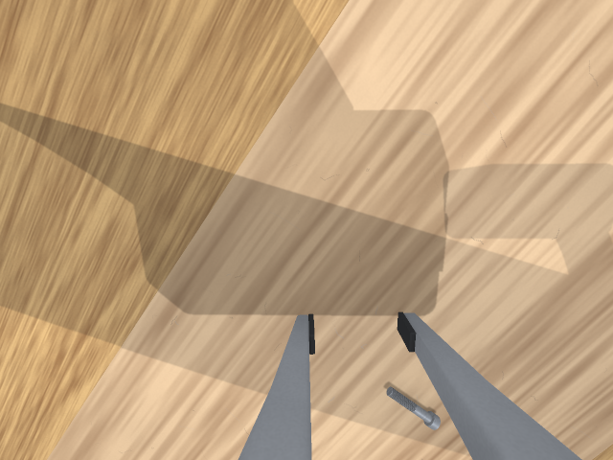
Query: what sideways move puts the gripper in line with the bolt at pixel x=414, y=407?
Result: Something like 2.8 cm right.
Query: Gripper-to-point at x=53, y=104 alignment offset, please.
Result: 11.0 cm left and 7.8 cm up, roughly.
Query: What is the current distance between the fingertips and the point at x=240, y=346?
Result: About 5.3 cm from the point at x=240, y=346.
